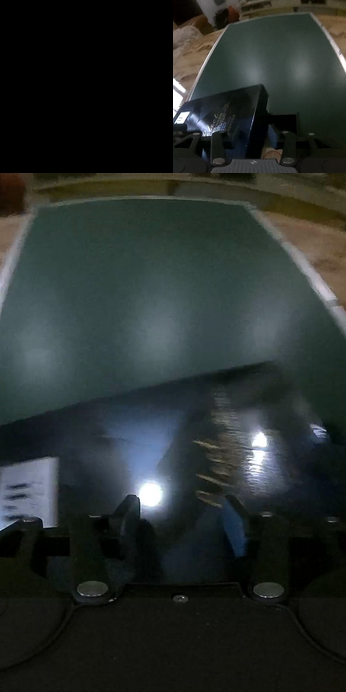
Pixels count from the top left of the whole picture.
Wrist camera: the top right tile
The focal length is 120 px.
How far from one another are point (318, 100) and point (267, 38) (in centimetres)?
34.3

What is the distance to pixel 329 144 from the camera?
0.218 feet

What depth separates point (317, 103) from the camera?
26.6cm

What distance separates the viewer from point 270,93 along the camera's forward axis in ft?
1.045

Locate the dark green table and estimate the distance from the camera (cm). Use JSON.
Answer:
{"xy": [287, 55], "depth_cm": 39.3}

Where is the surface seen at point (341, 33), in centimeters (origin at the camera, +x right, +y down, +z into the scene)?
(40.1, -27.2, 44.0)

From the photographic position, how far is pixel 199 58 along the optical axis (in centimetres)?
58.1

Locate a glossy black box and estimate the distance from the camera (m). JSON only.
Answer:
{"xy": [230, 113], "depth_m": 0.153}

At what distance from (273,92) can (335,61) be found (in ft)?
0.767

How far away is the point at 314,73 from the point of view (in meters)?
0.321

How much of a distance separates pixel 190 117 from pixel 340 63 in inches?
17.06

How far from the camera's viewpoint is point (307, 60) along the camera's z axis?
358mm

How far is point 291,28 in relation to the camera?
0.501 m

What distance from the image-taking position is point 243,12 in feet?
5.556

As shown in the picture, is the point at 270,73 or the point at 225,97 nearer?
the point at 225,97

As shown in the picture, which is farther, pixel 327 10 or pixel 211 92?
pixel 327 10

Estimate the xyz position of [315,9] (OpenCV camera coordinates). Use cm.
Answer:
(87.5, -121.8, 141.6)

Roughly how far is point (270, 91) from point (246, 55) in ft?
0.660

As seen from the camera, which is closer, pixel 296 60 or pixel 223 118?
pixel 223 118
